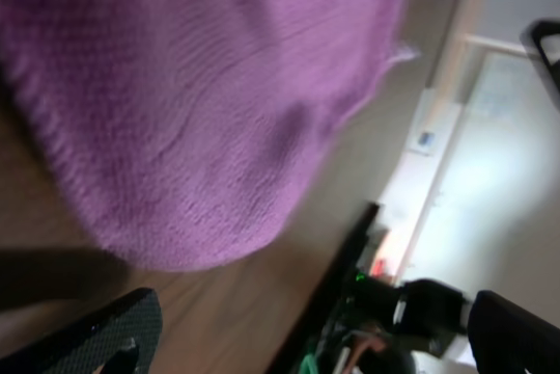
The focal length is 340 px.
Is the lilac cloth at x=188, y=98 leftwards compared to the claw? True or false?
true
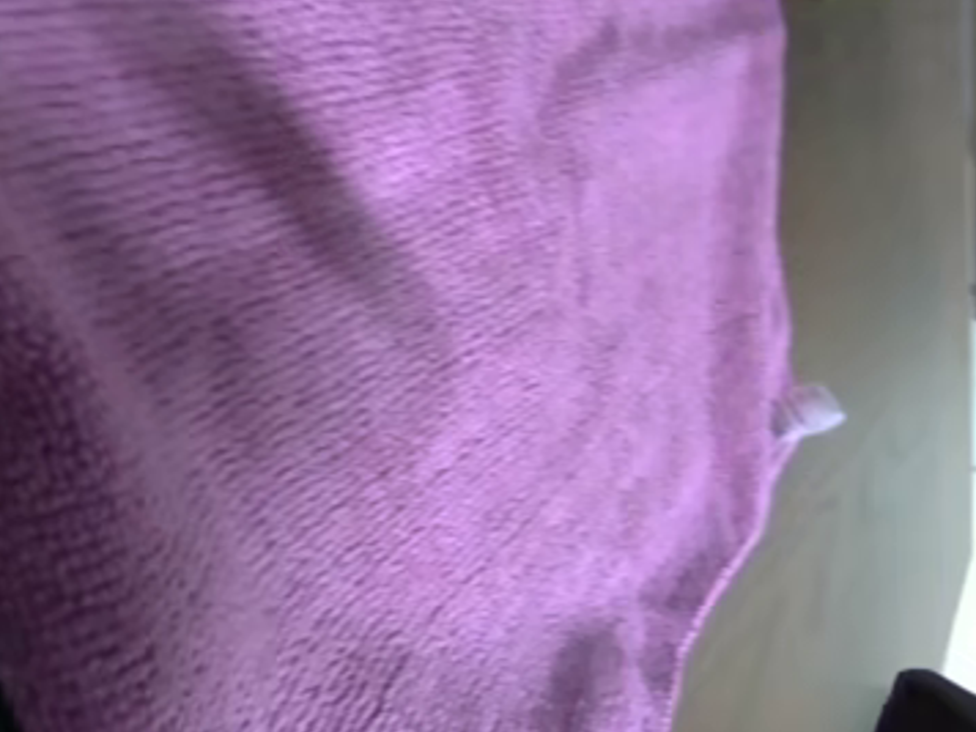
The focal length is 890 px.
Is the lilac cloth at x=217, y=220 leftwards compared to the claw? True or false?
true
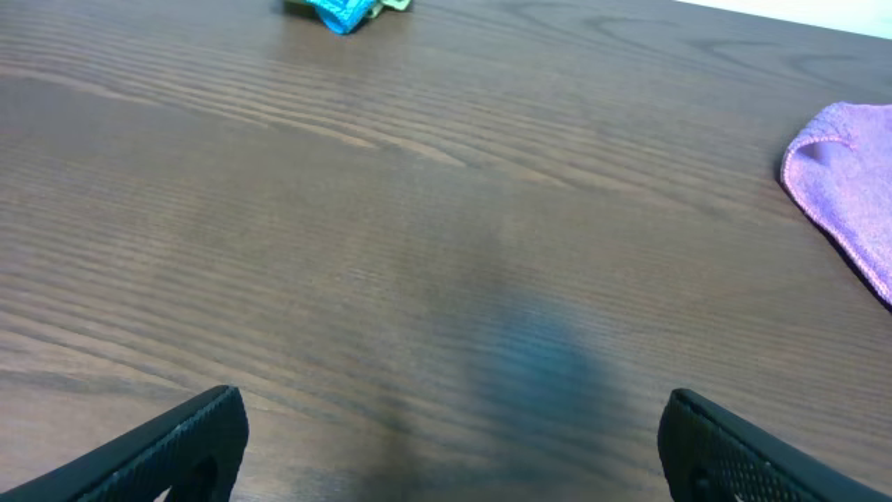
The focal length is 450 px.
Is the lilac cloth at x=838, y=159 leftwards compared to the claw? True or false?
false
